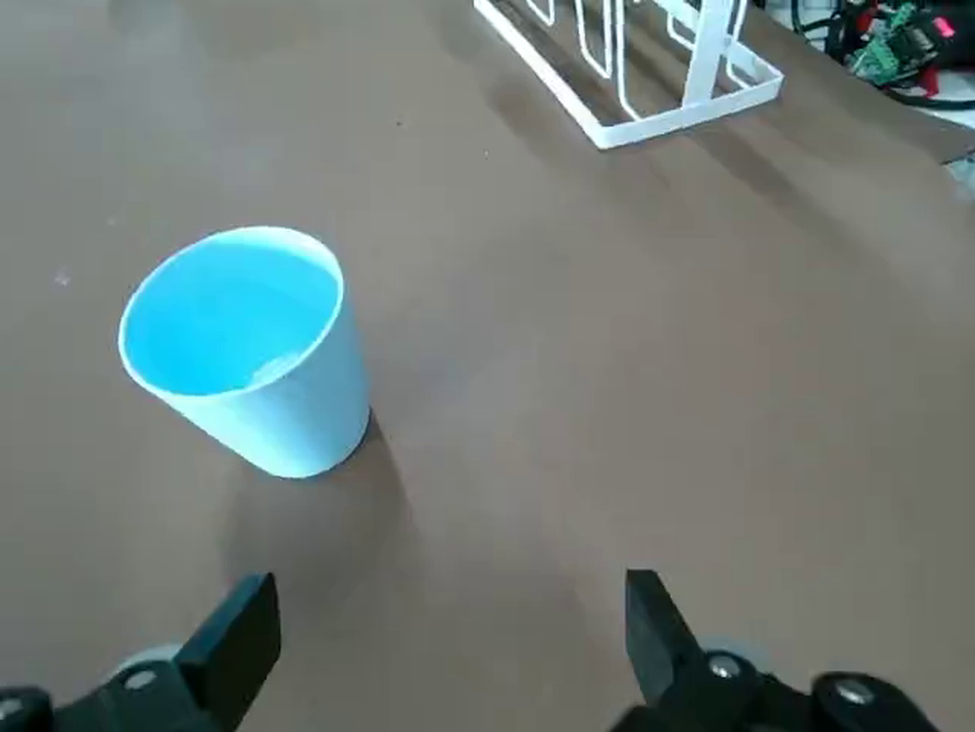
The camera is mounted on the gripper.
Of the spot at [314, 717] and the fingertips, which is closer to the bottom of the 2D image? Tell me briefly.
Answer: The spot at [314, 717] is closer to the bottom edge than the fingertips.
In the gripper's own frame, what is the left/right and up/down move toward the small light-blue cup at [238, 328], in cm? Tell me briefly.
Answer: Shift 9.7 centimeters to the left and 6.0 centimeters up.
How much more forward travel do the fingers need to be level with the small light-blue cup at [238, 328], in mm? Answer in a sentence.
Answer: Moving straight along its axis, the tool tip reaches the level of the small light-blue cup at [238, 328] after 97 millimeters.
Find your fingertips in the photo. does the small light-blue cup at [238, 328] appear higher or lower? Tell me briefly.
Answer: In the photo, the small light-blue cup at [238, 328] appears higher than the fingertips.
